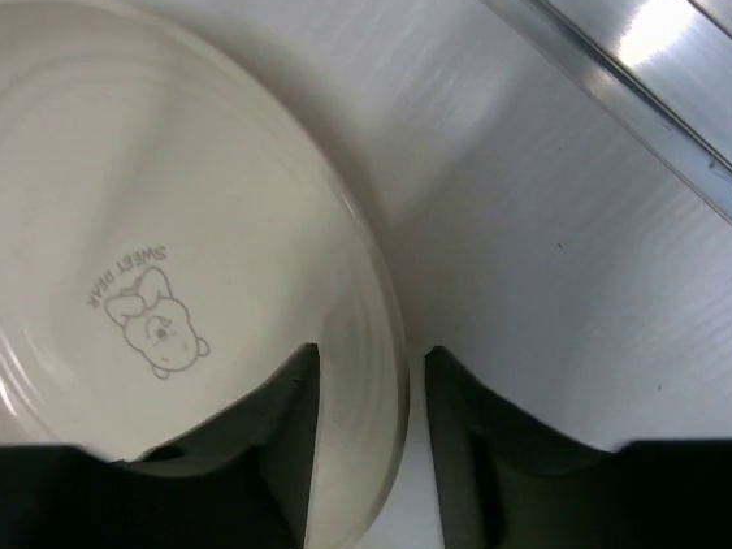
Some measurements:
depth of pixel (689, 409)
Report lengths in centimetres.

13.1

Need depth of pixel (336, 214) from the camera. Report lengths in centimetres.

14.2

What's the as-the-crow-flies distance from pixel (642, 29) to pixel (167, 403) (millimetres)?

179

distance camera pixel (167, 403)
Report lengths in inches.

7.2

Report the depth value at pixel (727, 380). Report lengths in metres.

0.126

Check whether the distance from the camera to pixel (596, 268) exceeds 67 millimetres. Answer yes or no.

yes

